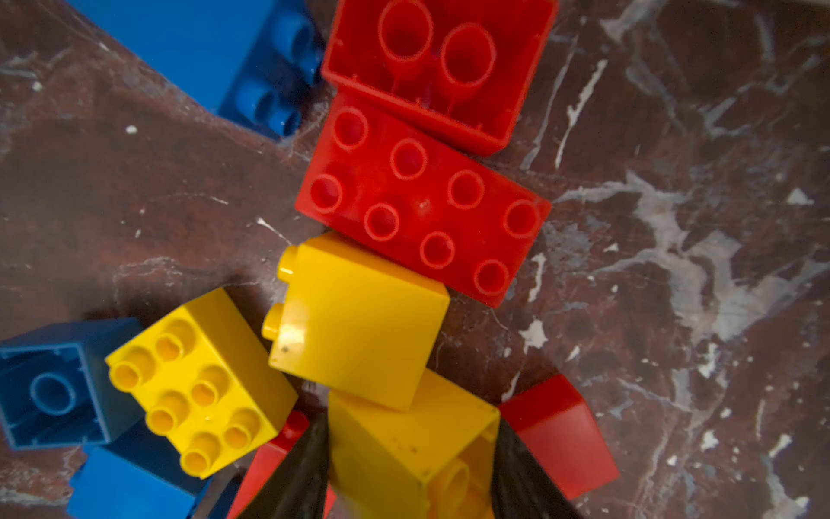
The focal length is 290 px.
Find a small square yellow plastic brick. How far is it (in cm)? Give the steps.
Pixel: (211, 395)
Edge pixels: (158, 322), (249, 451)
Size in pixels = sqrt((249 - 158)^2 + (451 - 322)^2) = 158 px
Real size: about 4.6 cm
Distance from the camera = focal length * real size / size in pixels = 290 * 4.6 / 158 = 8.4 cm
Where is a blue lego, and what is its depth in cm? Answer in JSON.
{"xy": [62, 404], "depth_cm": 9.2}
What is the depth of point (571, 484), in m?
0.100
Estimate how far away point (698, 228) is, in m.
0.099
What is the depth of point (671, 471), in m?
0.117
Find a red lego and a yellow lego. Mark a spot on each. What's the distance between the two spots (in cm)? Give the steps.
Red lego: at (393, 188), depth: about 7.8 cm
Yellow lego: at (352, 328), depth: about 7.3 cm
Offset in the image plane: about 3.5 cm
Depth offset = 7.8 - 7.3 = 0.5 cm
Total distance = sqrt(offset in the image plane^2 + depth offset^2) = sqrt(3.5^2 + 0.5^2) = 3.5 cm
